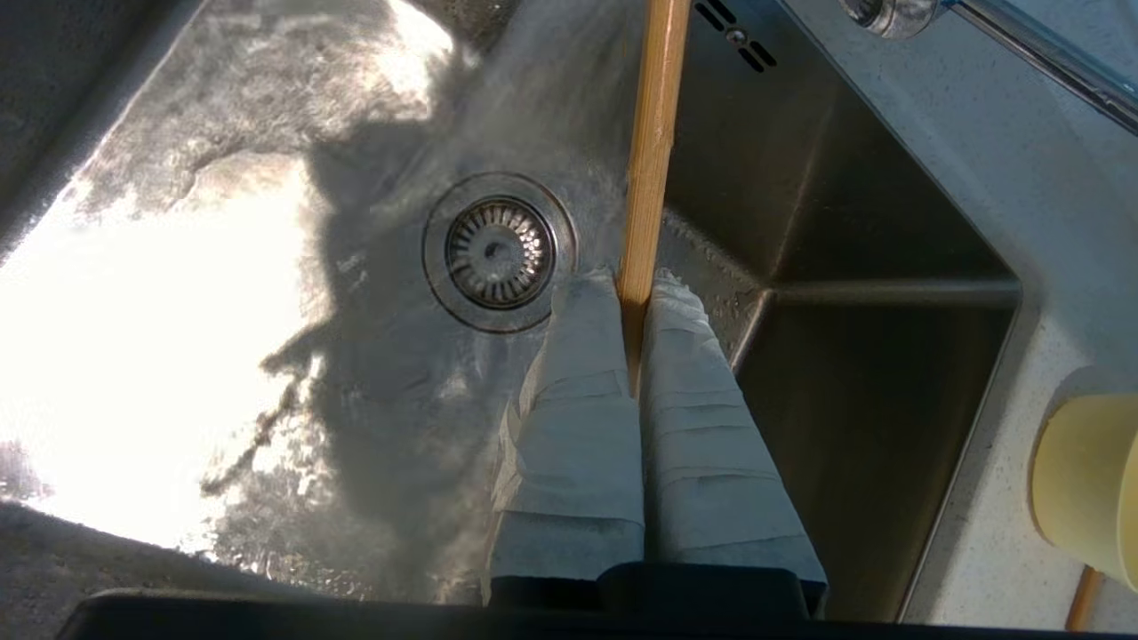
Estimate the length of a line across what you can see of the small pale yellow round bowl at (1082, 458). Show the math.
True size ≈ 9.9 cm
Edges: (1082, 396), (1082, 562)
Size in the image = 562 - 396 = 166 px
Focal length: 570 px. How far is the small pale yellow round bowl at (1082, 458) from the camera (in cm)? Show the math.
Depth = focal length · true size / size in the image = 570 · 9.9 / 166 = 34.0 cm
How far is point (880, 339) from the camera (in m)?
0.413
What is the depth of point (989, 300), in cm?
36.2
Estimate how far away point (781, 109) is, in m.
0.309
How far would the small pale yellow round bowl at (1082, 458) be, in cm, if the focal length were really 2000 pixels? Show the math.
Depth = focal length · true size / size in the image = 2000 · 9.9 / 166 = 119.3 cm
